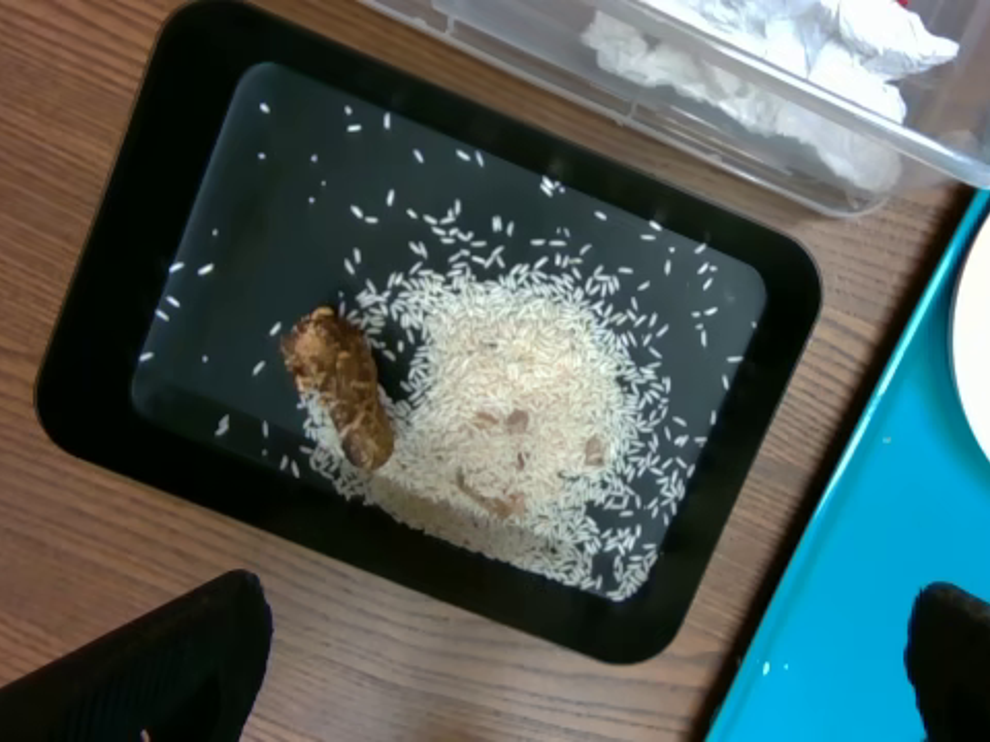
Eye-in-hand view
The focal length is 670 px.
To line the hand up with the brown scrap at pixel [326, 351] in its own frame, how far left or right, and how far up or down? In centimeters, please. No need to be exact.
Left 11 centimeters, down 4 centimeters
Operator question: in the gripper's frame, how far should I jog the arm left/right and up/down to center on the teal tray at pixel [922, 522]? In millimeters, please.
Right 154 millimeters, down 126 millimeters
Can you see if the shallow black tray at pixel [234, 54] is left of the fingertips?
Yep
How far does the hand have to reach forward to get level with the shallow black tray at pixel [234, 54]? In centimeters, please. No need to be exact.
23 centimeters
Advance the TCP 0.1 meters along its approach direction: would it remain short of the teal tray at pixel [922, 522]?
Yep
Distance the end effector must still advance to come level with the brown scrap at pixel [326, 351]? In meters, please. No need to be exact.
0.18 meters
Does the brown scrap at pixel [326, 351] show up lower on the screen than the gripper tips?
Nope
